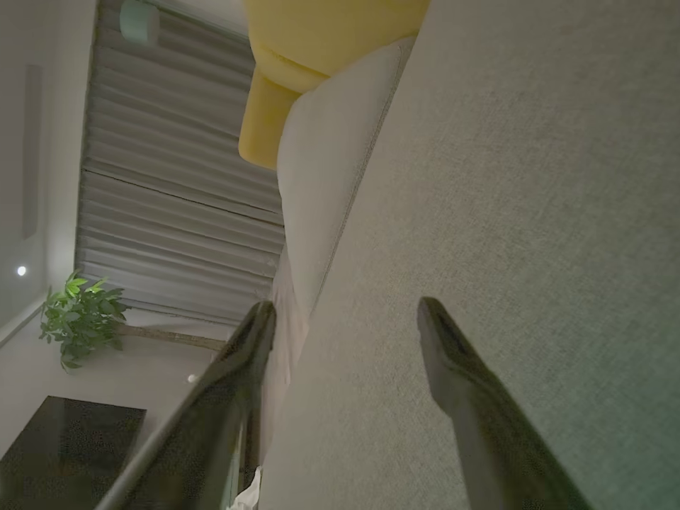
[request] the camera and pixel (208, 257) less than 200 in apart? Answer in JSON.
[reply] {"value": true}
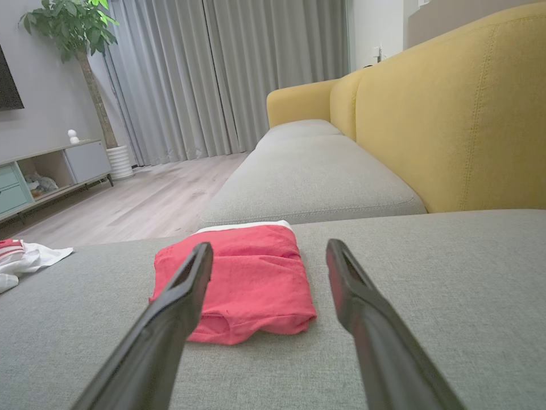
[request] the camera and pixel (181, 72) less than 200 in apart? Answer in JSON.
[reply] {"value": true}
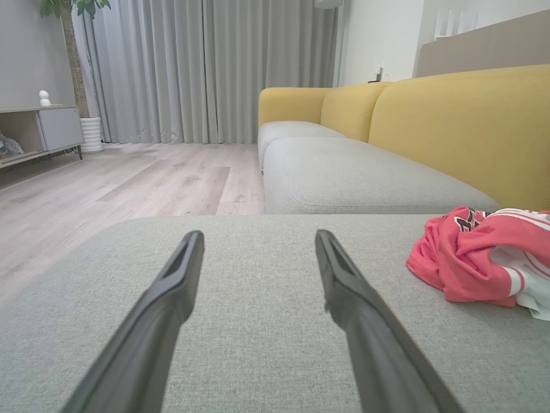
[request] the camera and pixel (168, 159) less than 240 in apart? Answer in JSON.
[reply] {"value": true}
